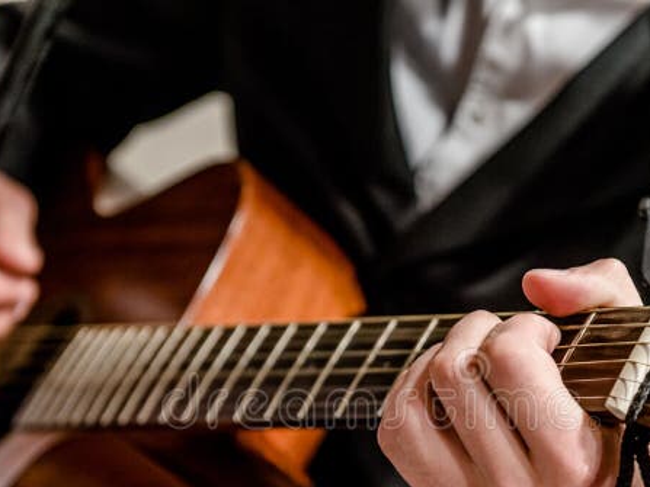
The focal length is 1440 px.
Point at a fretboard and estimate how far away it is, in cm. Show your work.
Pixel: (221, 371)
Edges: (3, 388), (614, 367)
Apparent size = √((614 − 3)² + (388 − 367)²) = 611 px
Physical size ≈ 35.5 cm
Distance from the camera = focal length × physical size / apparent size = 1440 × 35.5 / 611 = 83.7 cm
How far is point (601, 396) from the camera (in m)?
0.606
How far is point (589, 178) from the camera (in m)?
0.821
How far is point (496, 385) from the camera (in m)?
0.603
